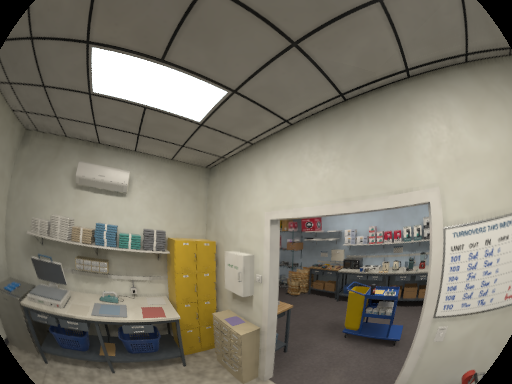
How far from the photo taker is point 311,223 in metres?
4.903

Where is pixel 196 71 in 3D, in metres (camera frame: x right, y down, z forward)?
(-0.416, -0.843, 0.987)

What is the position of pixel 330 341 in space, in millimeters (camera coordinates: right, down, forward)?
(1239, 2486, 2003)

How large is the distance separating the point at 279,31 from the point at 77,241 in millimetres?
2721

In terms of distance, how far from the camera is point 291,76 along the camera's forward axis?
3.439ft

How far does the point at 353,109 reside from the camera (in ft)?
3.809

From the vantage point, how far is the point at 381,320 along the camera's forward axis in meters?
2.205

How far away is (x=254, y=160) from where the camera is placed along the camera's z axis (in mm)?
2045

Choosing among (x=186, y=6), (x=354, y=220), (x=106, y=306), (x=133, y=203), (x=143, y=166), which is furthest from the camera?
(x=354, y=220)

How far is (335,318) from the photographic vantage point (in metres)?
2.789

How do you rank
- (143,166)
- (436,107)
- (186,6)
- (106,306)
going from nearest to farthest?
(186,6) < (436,107) < (106,306) < (143,166)

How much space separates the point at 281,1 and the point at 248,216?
1921 millimetres

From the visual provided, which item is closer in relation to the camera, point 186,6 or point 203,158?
point 186,6

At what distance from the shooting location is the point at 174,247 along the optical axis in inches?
77.76

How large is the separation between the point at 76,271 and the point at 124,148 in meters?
1.893

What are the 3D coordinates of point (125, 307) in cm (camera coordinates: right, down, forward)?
(-156.6, 138.6, 138.2)

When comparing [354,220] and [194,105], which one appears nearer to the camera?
[194,105]

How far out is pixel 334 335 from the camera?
2.162 metres

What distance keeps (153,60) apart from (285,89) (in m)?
0.994

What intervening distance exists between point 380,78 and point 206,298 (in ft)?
10.055

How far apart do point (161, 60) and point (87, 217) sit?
2.147m

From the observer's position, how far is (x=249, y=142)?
2059 mm
